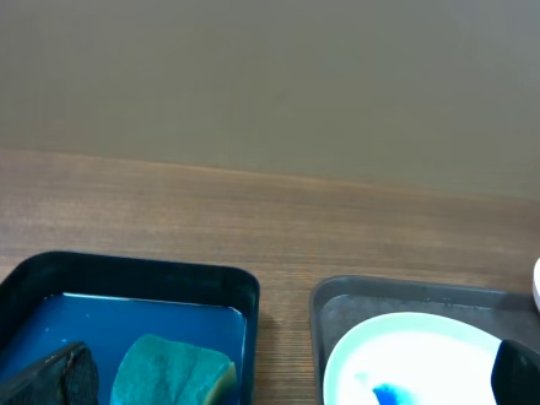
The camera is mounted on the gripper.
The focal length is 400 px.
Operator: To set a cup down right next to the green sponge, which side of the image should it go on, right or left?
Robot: left
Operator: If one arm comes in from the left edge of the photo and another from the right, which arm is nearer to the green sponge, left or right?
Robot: left
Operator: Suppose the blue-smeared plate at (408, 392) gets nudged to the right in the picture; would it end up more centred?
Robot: no
